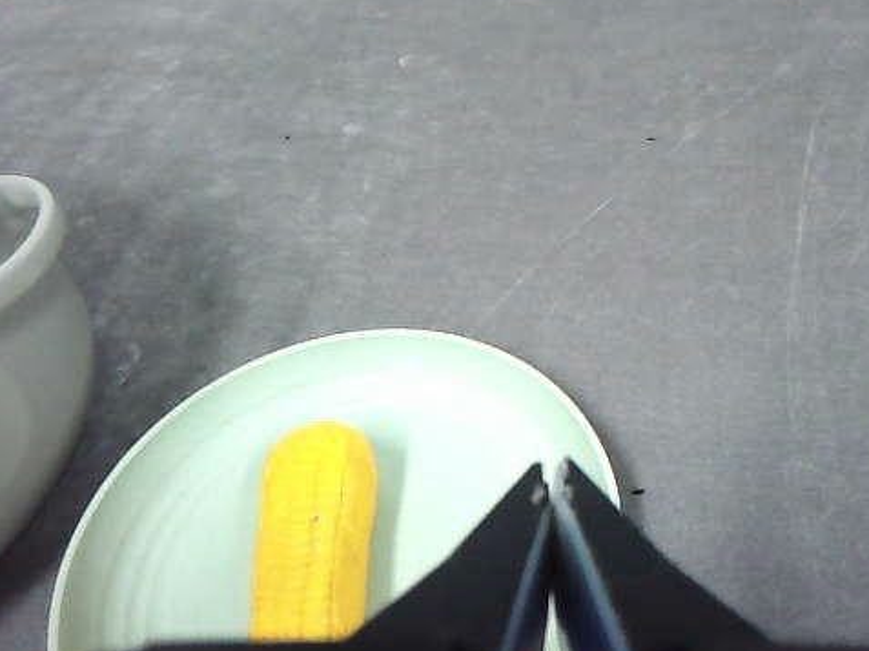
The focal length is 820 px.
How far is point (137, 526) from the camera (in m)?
0.320
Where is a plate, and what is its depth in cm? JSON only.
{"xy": [456, 416], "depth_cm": 35.5}
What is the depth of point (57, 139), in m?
0.536
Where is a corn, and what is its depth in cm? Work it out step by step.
Pixel: (317, 504)
Edge pixels: (260, 527), (368, 538)
Size in pixels = √((368 − 260)² + (538 − 527)²) = 109 px
Physical size ≈ 3.8 cm
Depth = focal length × physical size ÷ size in pixels = 820 × 3.8 ÷ 109 = 28.6 cm
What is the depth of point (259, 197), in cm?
48.3
